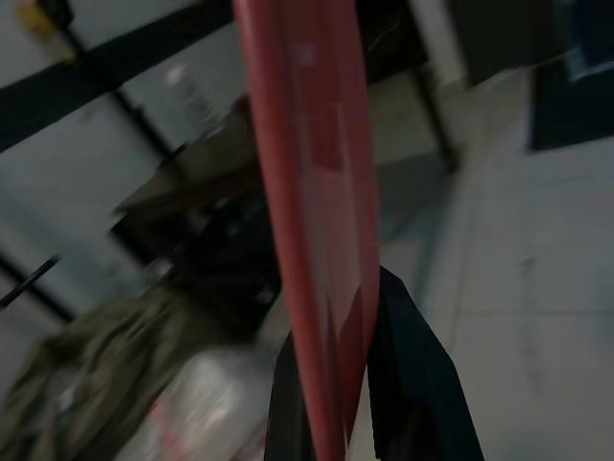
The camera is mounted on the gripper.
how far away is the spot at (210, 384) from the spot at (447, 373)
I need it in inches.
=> 38.8
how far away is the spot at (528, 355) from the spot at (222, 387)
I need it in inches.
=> 28.5
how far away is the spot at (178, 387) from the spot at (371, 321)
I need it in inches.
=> 40.7
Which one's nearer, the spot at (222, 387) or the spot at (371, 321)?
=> spot at (371, 321)
